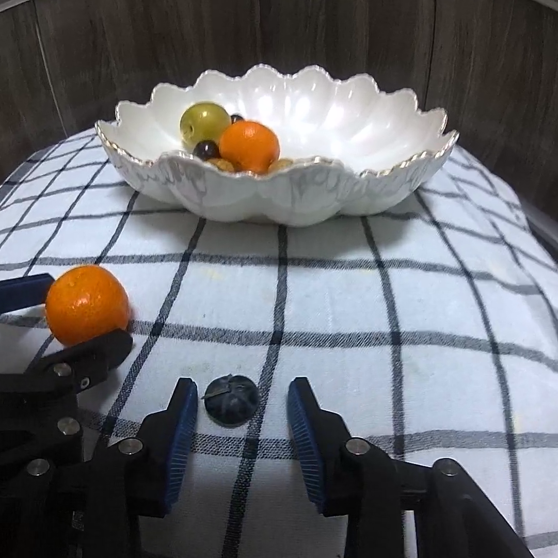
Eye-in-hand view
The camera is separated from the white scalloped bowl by 15 cm.
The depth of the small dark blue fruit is 12 cm.
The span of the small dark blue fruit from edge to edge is 2 cm.
